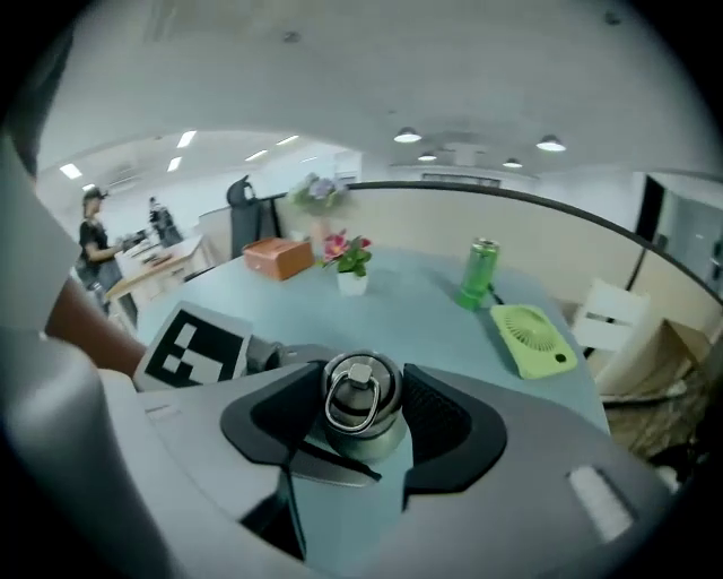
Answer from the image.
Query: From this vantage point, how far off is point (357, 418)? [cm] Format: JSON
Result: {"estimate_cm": 8}
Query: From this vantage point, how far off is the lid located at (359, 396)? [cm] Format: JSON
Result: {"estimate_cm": 8}
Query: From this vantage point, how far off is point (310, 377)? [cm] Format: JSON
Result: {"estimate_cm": 8}
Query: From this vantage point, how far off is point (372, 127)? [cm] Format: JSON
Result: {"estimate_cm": 350}
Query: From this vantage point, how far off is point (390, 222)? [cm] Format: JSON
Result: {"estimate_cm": 65}
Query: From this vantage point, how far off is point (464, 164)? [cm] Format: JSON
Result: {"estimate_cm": 480}
